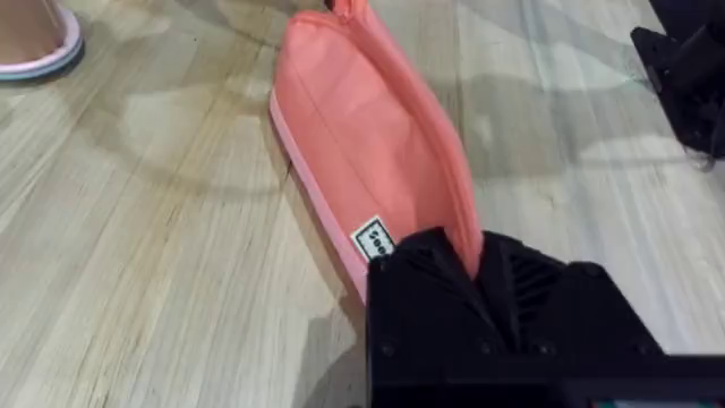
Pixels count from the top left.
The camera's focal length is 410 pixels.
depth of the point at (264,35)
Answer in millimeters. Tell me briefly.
The point at (264,35) has a depth from the camera of 356 millimeters.
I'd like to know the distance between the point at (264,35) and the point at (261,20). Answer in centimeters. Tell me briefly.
The 3D distance between the point at (264,35) and the point at (261,20) comes to 2.0 centimeters.
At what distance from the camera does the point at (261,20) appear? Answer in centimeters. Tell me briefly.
Along the camera's viewing axis, the point at (261,20) is 36.5 centimeters out.
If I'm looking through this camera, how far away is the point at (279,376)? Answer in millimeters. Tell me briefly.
Along the camera's viewing axis, the point at (279,376) is 214 millimeters out.
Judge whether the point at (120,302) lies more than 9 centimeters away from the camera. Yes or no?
Yes.
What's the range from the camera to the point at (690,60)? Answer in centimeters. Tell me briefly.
Seen from the camera, the point at (690,60) lies at a depth of 45.1 centimeters.
